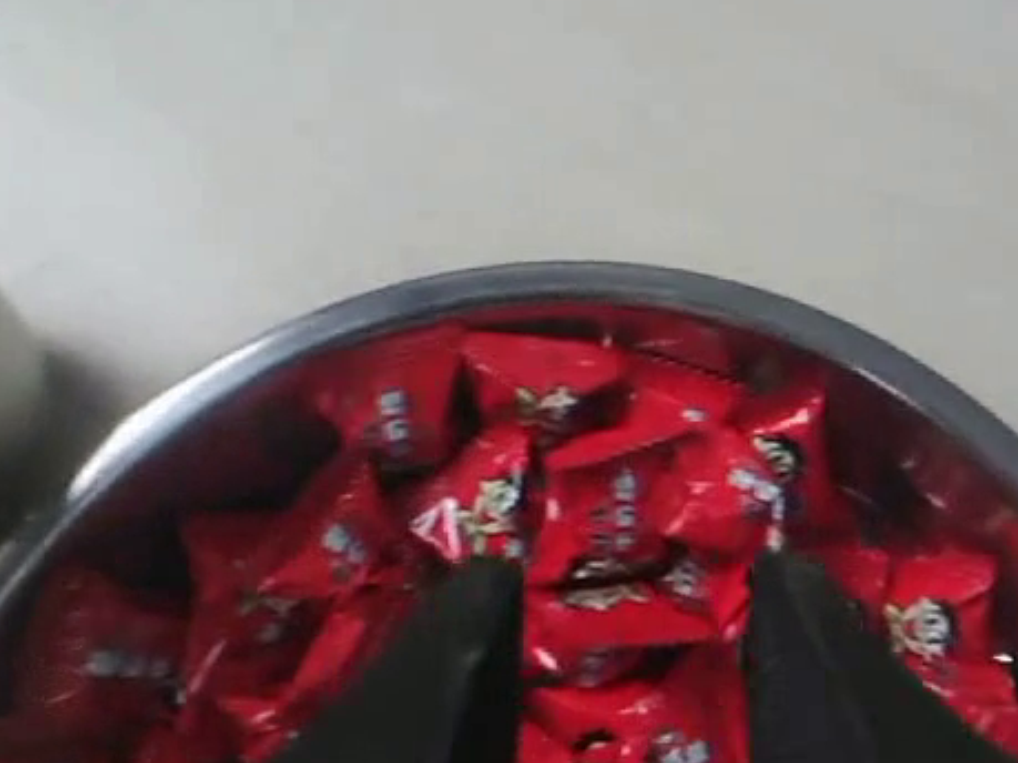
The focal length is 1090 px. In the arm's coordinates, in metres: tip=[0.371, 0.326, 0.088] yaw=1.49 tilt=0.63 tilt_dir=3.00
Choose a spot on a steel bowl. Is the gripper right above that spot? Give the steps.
Steel bowl: pixel (227, 440)
Going straight down, the gripper lands at: (610, 634)
Gap right in the image ≈ -0.070 m
Gap up in the image ≈ 0.033 m
Image right, in the arm's axes = (cos(yaw), sin(yaw)) = (cos(1.49), sin(1.49)) = (0.081, 0.997)
Image up, in the arm's axes = (-sin(yaw), cos(yaw)) = (-0.997, 0.081)
Move = gap right · image right + gap up · image up = -0.070 · (0.081, 0.997) + 0.033 · (-0.997, 0.081) = (-0.039, -0.067) m
Goal = tip + move = (0.371, 0.326) + (-0.039, -0.067) = (0.332, 0.259) m
Length of the move = √((-0.039)² + (-0.067)²) = 0.078 m
Lined up (within 0.02 m)? 0.078 ≥ 0.02, so no
